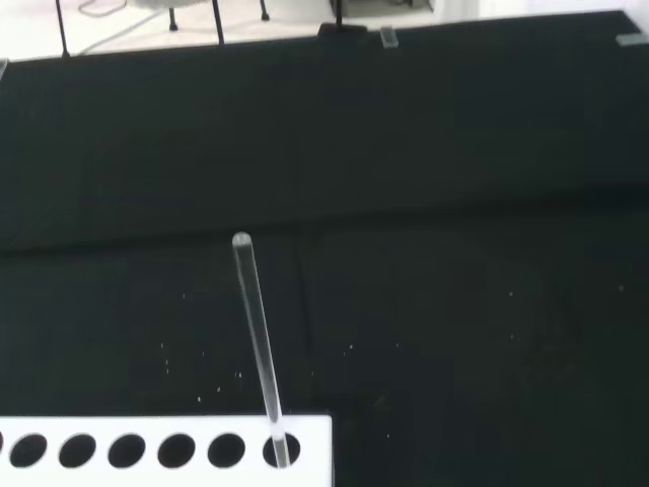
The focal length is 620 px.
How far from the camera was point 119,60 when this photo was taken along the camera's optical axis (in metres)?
0.794

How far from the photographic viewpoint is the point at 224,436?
0.366 m

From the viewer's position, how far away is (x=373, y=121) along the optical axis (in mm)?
701

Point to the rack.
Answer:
[166, 448]

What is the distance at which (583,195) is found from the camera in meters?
0.616

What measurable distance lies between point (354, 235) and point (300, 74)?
27.7 cm

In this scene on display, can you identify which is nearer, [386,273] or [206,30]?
[386,273]

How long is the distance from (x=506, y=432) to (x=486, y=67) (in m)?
0.479

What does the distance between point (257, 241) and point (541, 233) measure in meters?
0.266

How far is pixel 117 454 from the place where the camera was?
1.189 feet

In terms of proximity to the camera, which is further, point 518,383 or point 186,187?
point 186,187

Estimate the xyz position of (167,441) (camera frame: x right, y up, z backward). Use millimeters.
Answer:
(-93, -115, -364)

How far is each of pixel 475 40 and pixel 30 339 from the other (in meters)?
0.629

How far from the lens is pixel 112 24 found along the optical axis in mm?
2280

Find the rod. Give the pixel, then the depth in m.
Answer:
[258,342], 0.296 m

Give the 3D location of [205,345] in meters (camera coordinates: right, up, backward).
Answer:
(-0.100, -0.083, -0.508)

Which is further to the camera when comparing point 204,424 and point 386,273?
point 386,273

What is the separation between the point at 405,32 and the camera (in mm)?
827

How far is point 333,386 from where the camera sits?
1.579 ft
